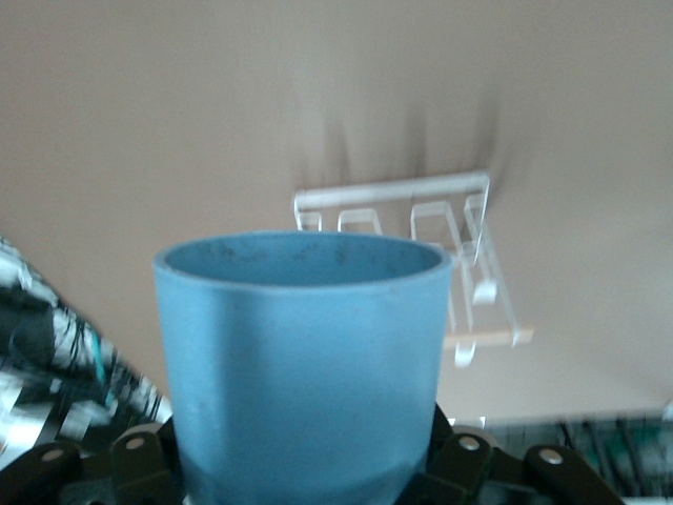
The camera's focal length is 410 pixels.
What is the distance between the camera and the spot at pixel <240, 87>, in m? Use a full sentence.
The spot at pixel <240, 87> lies at roughly 0.39 meters from the camera.
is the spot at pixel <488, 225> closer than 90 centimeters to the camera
yes
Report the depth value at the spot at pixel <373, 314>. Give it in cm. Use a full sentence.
The distance from the camera to the spot at pixel <373, 314> is 8 centimeters.
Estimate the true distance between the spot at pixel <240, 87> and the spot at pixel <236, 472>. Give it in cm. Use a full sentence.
The Euclidean distance from the spot at pixel <240, 87> to the spot at pixel <236, 472> measures 38 centimeters.
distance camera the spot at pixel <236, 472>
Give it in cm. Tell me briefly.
The spot at pixel <236, 472> sits 9 centimeters from the camera.
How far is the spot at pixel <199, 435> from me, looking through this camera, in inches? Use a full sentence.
The distance between the lens and the spot at pixel <199, 435> is 4 inches.
